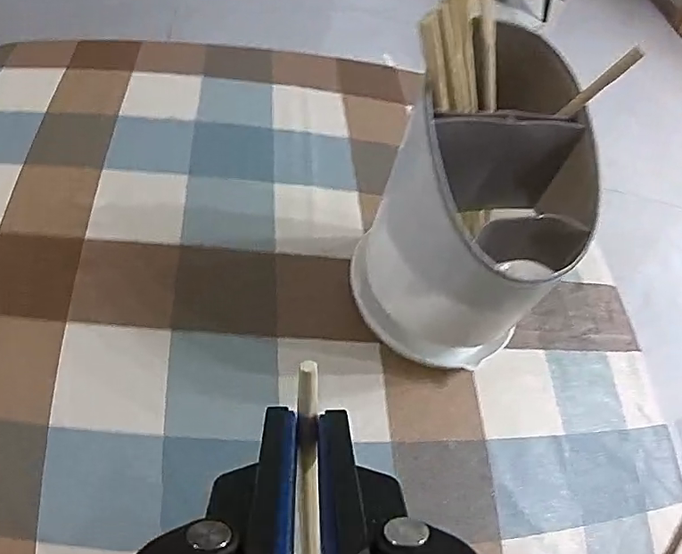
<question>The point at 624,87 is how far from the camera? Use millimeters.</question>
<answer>Around 1575 millimeters.</answer>
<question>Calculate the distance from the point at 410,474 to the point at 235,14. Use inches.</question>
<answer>I'd say 46.9 inches.</answer>
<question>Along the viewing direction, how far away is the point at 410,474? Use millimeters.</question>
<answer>It's about 290 millimeters away.</answer>
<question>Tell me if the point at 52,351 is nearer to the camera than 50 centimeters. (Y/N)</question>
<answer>Y</answer>
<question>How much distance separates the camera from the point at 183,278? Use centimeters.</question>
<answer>Roughly 32.5 centimeters.</answer>
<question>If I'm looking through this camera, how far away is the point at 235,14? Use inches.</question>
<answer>46.7 inches from the camera.</answer>
